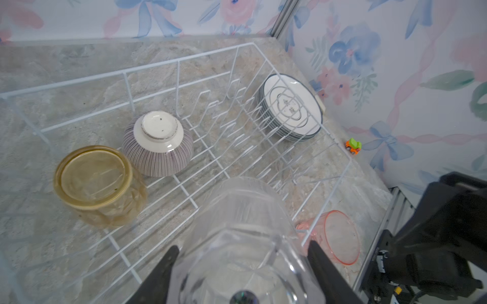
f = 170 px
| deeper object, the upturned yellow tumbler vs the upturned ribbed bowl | The upturned ribbed bowl |
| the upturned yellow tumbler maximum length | 4 inches |
